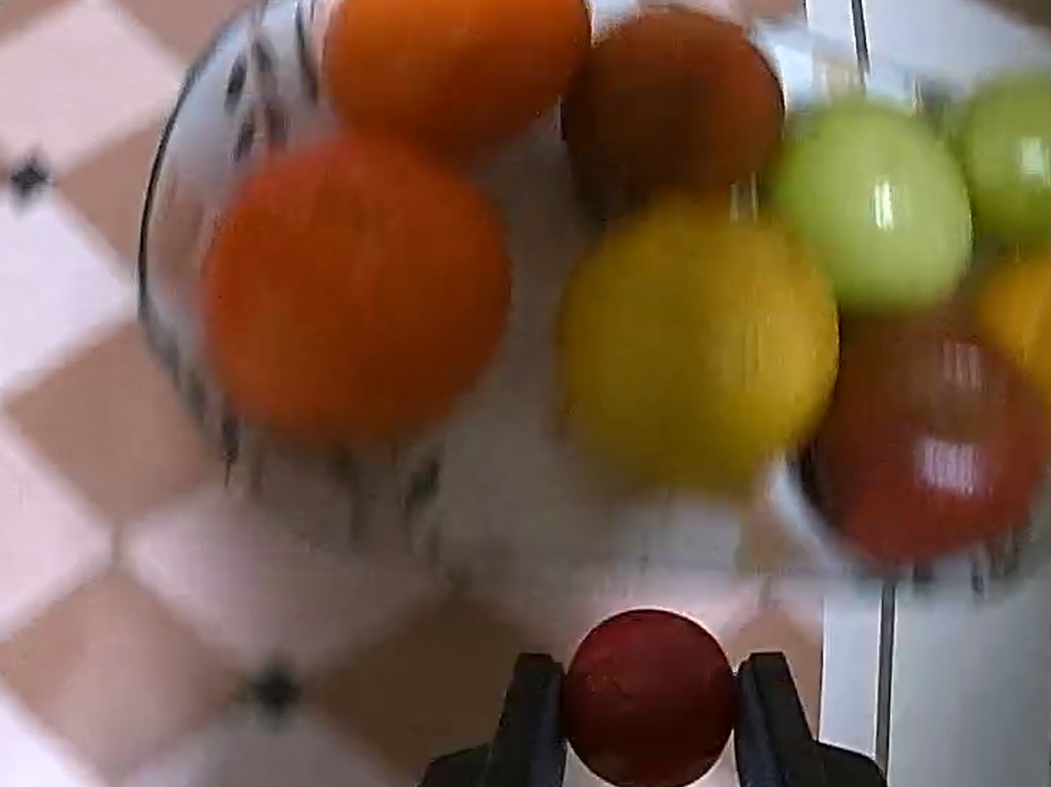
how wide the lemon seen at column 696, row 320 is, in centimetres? 5.8 centimetres
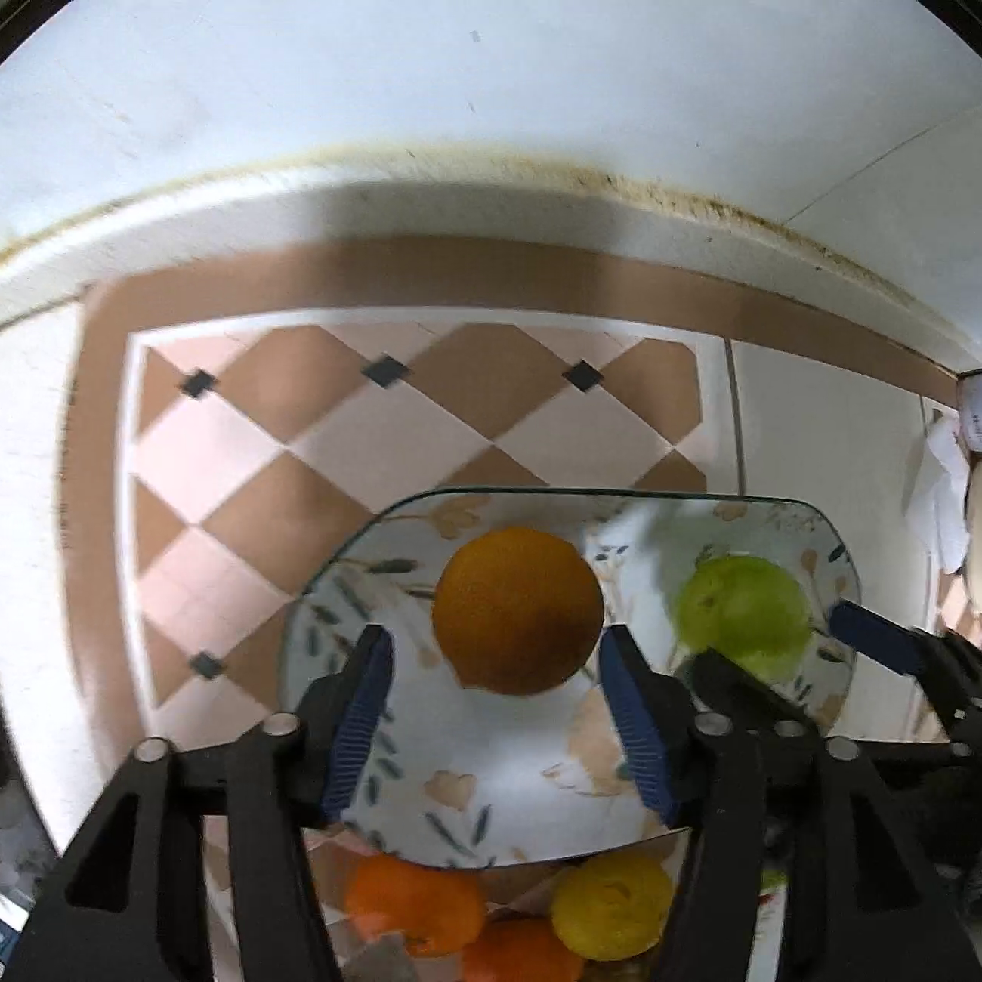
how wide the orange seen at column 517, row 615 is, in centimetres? 5.1 centimetres
